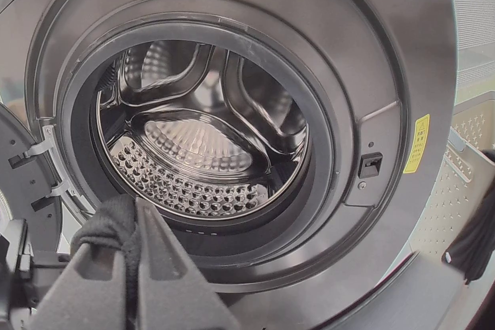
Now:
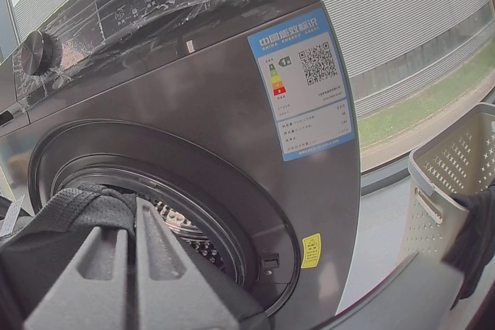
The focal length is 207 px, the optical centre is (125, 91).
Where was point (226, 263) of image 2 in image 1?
[320, 170]
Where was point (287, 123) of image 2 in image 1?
out of view
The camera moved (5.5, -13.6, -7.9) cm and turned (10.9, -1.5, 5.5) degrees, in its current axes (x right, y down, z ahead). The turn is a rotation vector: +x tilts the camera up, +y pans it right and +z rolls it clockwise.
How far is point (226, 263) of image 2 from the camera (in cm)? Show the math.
Same point in image 1: (320, 170)
Lens distortion: too large to triangulate
Estimated depth: about 19.1 cm
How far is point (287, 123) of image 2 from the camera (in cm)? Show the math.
Same point in image 1: out of view, so can't triangulate
Estimated depth: about 14.3 cm
